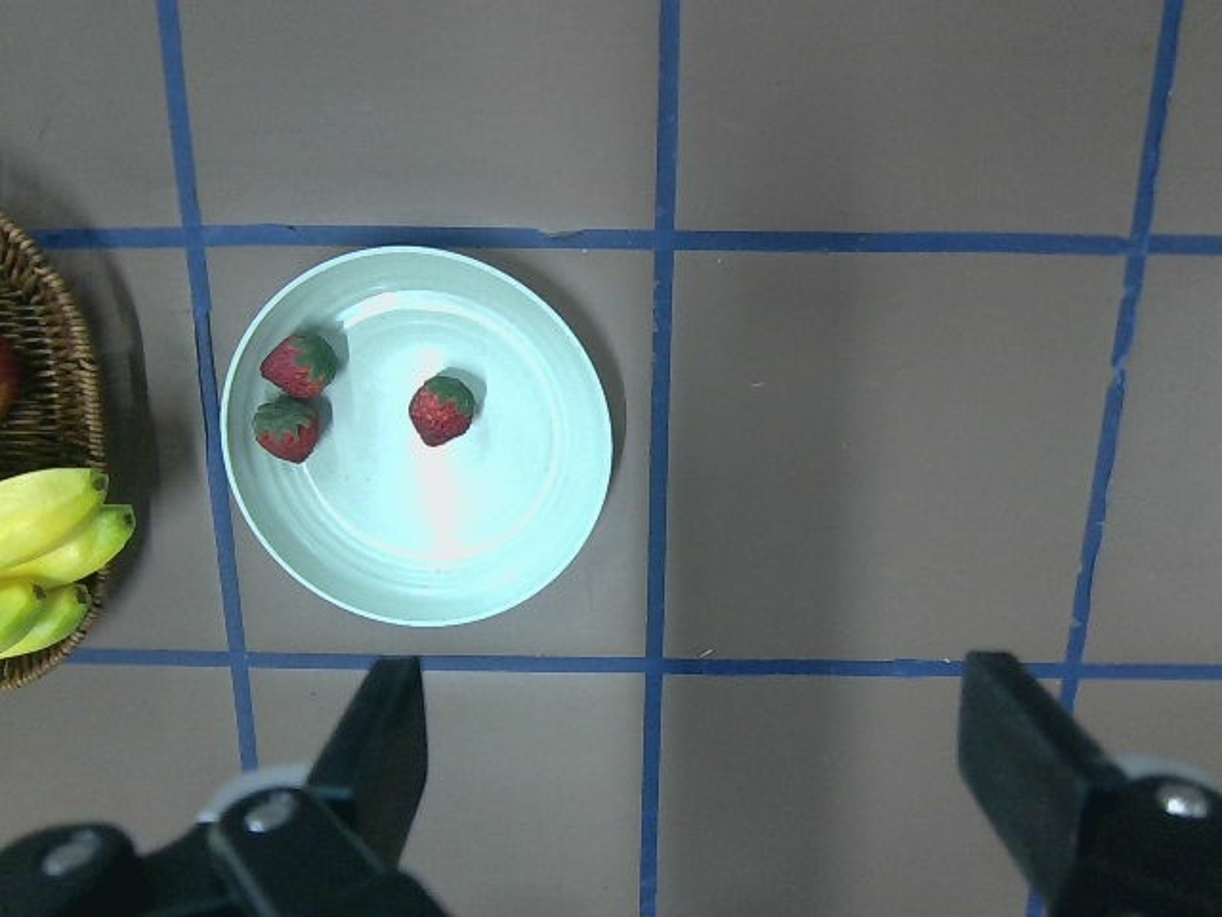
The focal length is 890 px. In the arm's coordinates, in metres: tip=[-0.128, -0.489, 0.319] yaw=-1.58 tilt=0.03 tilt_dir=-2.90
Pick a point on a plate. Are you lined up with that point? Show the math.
Plate: at (499, 554)
Spot straight below the gripper: (656, 387)
Gap right in the image ≈ -0.086 m
Gap up in the image ≈ -0.089 m
Image right, in the arm's axes = (cos(yaw), sin(yaw)) = (cos(-1.58), sin(-1.58)) = (-0.009, -1.000)
Image up, in the arm's axes = (-sin(yaw), cos(yaw)) = (1.000, -0.009)
Move = gap right × image right + gap up × image up = -0.086 × (-0.009, -1.000) + (-0.089) × (1.000, -0.009) = (-0.088, 0.087) m
Goal = tip + move = (-0.128, -0.489) + (-0.088, 0.087) = (-0.216, -0.402) m
Distance to move = √((-0.088)² + 0.087²) = 0.124 m
Lined up (within 0.02 m)? 0.124 ≥ 0.02, so no
